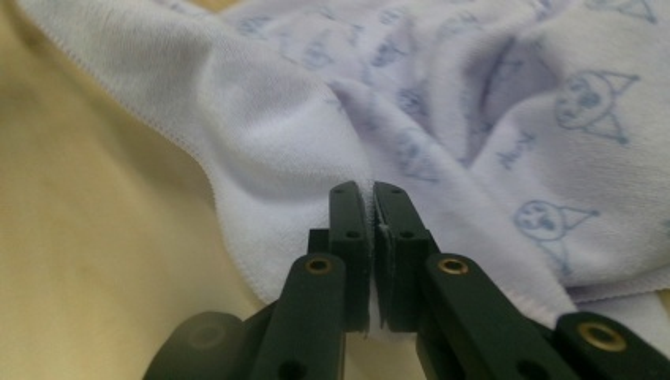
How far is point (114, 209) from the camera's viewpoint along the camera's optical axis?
0.671ft

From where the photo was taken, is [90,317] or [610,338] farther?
[90,317]

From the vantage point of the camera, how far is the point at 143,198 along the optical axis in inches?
8.09

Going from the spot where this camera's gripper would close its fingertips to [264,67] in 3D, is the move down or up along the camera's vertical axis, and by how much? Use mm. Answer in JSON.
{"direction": "up", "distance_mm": 64}

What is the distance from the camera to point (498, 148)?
15.7 cm

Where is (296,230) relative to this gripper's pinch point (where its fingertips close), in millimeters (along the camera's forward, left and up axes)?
(14, 23, -8)

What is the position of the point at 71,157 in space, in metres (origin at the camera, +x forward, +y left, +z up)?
(0.235, 0.181, 0.022)

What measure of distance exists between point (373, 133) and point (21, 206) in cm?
22.7

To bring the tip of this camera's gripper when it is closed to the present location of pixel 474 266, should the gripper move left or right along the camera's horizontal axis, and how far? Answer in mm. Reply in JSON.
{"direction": "right", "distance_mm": 20}

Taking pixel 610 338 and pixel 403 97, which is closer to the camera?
pixel 610 338

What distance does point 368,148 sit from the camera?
0.581ft

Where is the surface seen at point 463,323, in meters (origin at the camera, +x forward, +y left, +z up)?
(0.054, -0.020, -0.021)

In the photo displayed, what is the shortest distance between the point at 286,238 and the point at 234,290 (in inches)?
2.24

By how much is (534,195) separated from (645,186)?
33mm

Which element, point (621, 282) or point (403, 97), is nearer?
point (621, 282)

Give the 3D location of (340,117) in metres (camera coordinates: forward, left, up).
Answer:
(0.154, -0.003, 0.032)

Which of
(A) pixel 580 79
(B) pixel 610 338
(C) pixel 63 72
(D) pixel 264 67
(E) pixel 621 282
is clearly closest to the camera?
(B) pixel 610 338

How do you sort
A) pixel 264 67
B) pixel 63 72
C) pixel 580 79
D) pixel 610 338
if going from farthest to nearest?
pixel 63 72, pixel 264 67, pixel 580 79, pixel 610 338

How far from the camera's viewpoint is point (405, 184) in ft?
0.520

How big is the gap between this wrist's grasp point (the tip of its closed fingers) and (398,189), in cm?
1.4

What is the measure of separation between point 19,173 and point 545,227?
0.313 meters

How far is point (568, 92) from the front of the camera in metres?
0.133

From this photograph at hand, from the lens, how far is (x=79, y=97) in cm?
27.3

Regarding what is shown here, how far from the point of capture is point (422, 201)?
146 mm

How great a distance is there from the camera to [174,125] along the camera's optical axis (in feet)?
0.571

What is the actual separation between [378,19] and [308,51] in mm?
60

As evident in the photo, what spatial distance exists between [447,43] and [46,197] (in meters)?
0.258
